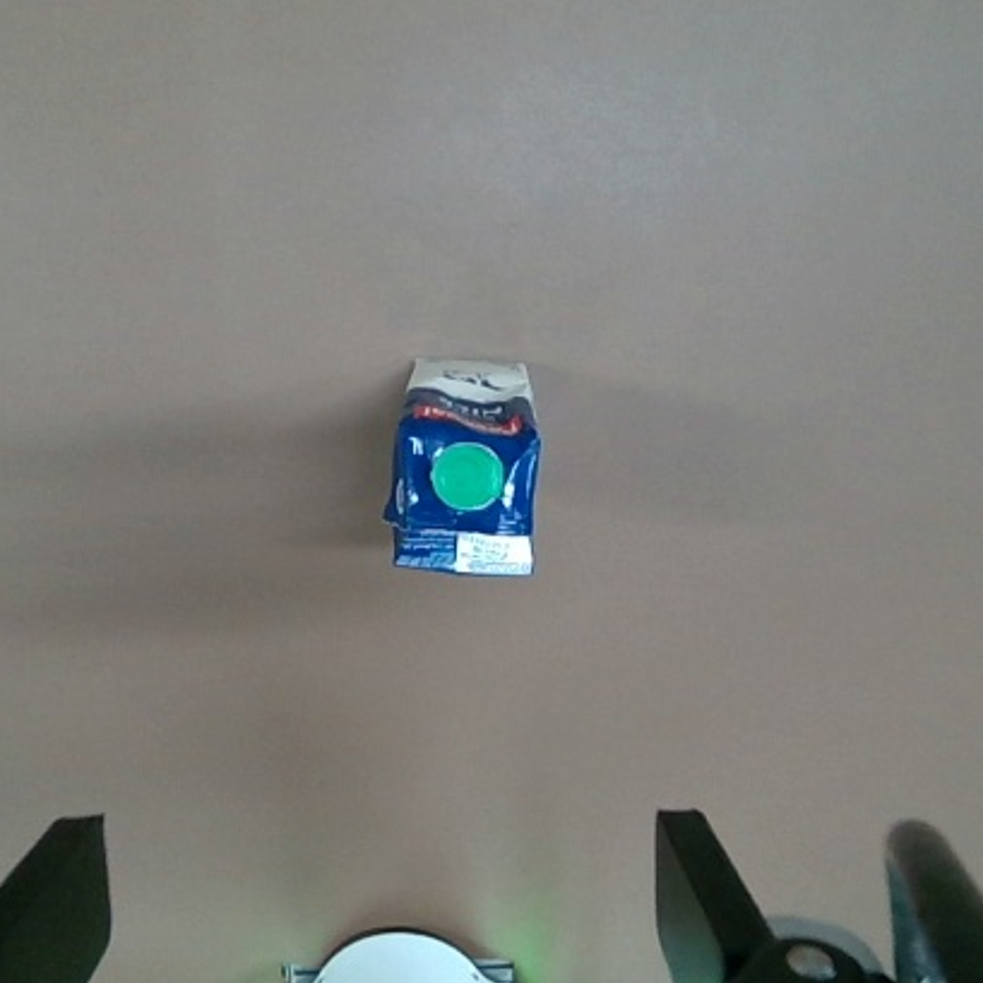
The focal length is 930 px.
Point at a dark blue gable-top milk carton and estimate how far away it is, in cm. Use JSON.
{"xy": [467, 443], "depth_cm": 44.9}
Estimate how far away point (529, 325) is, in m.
0.627
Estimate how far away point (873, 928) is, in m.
0.744
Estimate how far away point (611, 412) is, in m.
0.641
